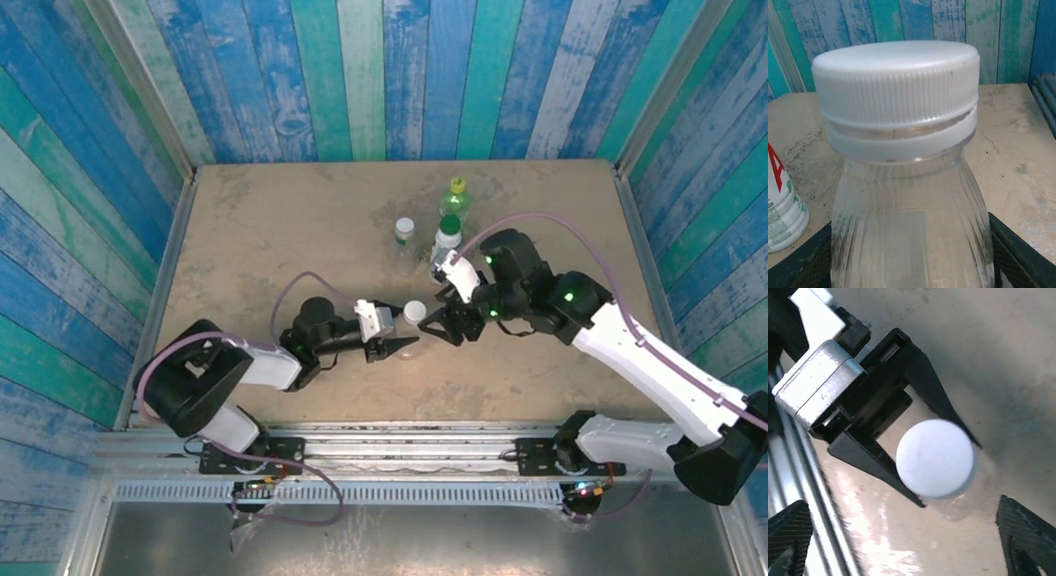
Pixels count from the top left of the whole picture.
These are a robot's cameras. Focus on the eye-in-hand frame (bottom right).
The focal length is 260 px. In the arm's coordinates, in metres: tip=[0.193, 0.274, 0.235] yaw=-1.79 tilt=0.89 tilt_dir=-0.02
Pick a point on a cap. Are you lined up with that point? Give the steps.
Cap: at (936, 458)
Where the gripper would land, going straight down: (951, 523)
Gap right in the image ≈ 0.010 m (measured parallel to the ground, though from here the point appears left of the landing spot)
Gap up in the image ≈ 0.027 m
Image right, in the arm's axes = (cos(yaw), sin(yaw)) = (cos(-1.79), sin(-1.79)) = (-0.217, -0.976)
Image up, in the arm's axes = (-sin(yaw), cos(yaw)) = (0.976, -0.217)
Move = gap right × image right + gap up × image up = 0.010 × (-0.217, -0.976) + 0.027 × (0.976, -0.217) = (0.024, -0.016) m
New position = tip + move = (0.193, 0.274) + (0.024, -0.016) = (0.217, 0.258) m
Distance to move = √(0.024² + (-0.016)²) = 0.029 m
Lined up (within 0.02 m)? 0.029 ≥ 0.02, so no
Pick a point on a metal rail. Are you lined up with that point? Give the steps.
Metal rail: at (811, 485)
Where the gripper would land, going straight down: (951, 523)
Gap right in the image ≈ -0.191 m
Gap up in the image ≈ 0.052 m
Image right, in the arm's axes = (cos(yaw), sin(yaw)) = (cos(-1.79), sin(-1.79)) = (-0.217, -0.976)
Image up, in the arm's axes = (-sin(yaw), cos(yaw)) = (0.976, -0.217)
Move = gap right × image right + gap up × image up = -0.191 × (-0.217, -0.976) + 0.052 × (0.976, -0.217) = (0.092, 0.175) m
New position = tip + move = (0.193, 0.274) + (0.092, 0.175) = (0.285, 0.449) m
Distance to move = √(0.092² + 0.175²) = 0.198 m
Lined up (within 0.02 m)? 0.198 ≥ 0.02, so no
